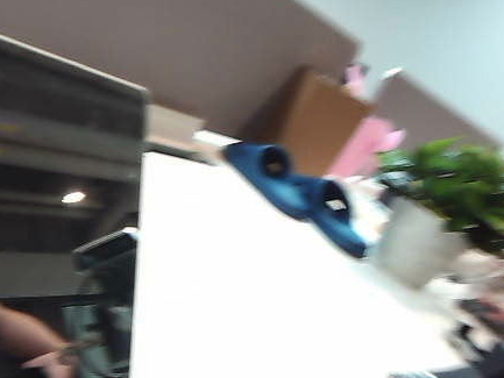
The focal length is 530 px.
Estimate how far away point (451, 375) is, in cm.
30.1
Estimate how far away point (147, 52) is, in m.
0.918
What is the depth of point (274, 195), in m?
1.002
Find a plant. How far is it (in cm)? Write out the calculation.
Pixel: (461, 190)
Edge pixels: (441, 219), (483, 148)
Span in pixels = sqrt((483 - 441)**2 + (219 - 148)**2) = 82 px
Actual span ~ 13.3 cm
Depth = focal length * actual span / span in pixels = 530 * 13.3 / 82 = 86.0 cm
